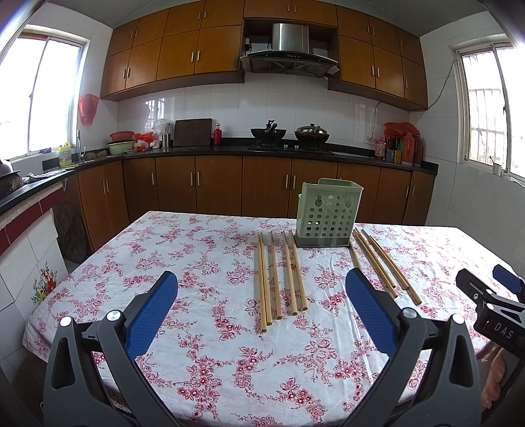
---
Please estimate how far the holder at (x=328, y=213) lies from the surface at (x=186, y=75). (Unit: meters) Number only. 1.785
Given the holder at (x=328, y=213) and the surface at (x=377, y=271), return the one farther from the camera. holder at (x=328, y=213)
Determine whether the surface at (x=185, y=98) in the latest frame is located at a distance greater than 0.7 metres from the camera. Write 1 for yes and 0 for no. 1
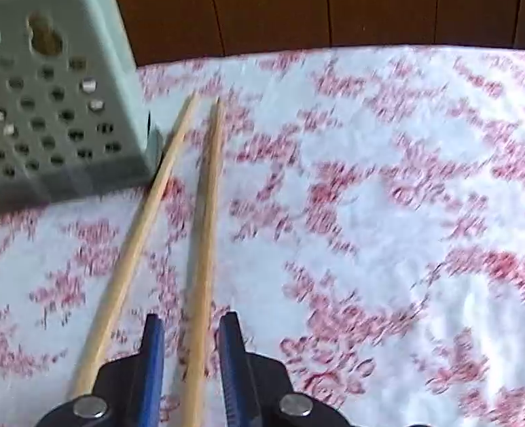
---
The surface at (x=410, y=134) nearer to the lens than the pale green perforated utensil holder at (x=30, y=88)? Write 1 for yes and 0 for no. 0
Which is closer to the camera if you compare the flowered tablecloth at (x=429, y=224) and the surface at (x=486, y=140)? flowered tablecloth at (x=429, y=224)
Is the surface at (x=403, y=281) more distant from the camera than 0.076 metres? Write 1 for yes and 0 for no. 1
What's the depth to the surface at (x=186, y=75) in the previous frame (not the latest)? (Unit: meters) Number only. 1.408
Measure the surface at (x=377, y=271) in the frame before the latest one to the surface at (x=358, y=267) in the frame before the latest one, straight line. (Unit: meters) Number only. 0.043
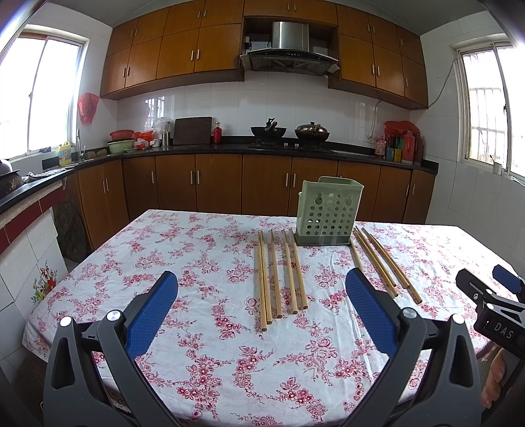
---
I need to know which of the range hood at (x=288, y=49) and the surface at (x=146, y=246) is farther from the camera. range hood at (x=288, y=49)
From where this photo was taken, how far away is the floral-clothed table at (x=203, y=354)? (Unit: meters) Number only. 0.178
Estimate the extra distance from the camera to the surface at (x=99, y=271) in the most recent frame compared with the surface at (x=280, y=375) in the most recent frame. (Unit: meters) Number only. 0.112
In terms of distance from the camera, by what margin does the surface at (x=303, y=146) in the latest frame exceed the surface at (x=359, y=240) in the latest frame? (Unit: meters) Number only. 1.193
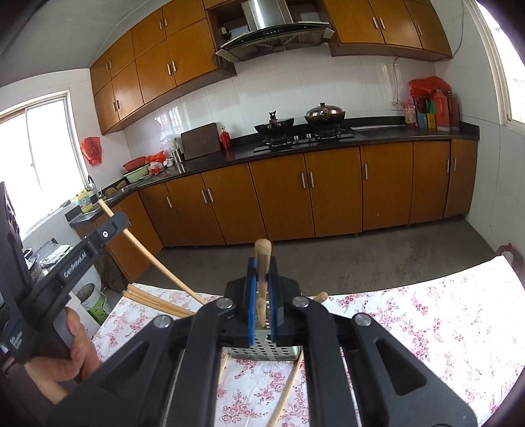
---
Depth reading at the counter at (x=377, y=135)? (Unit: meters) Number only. 1.148
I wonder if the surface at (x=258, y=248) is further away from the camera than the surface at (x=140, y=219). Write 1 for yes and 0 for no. 0
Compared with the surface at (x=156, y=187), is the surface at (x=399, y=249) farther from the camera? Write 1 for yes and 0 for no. 0
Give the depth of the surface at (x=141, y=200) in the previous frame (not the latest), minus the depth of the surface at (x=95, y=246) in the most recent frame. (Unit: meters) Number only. 1.489
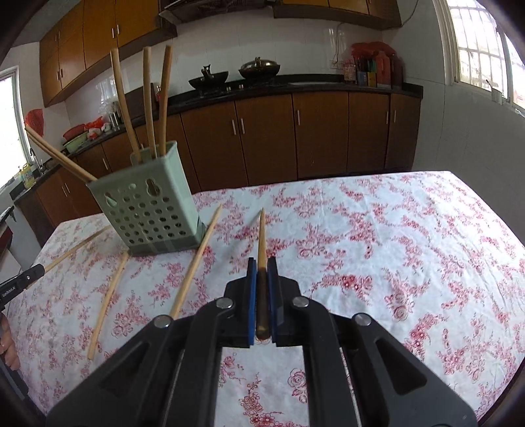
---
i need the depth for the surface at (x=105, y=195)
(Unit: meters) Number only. 0.200
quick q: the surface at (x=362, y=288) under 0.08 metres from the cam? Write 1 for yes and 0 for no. 0
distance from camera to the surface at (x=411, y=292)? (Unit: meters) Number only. 0.172
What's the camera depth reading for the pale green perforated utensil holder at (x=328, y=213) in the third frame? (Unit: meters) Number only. 0.403
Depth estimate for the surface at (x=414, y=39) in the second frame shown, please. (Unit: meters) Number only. 1.377
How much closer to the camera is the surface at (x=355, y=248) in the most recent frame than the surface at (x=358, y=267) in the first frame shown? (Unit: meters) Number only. 0.107
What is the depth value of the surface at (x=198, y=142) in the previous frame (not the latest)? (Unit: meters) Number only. 1.815
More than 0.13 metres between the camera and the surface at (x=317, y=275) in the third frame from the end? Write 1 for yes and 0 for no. 1
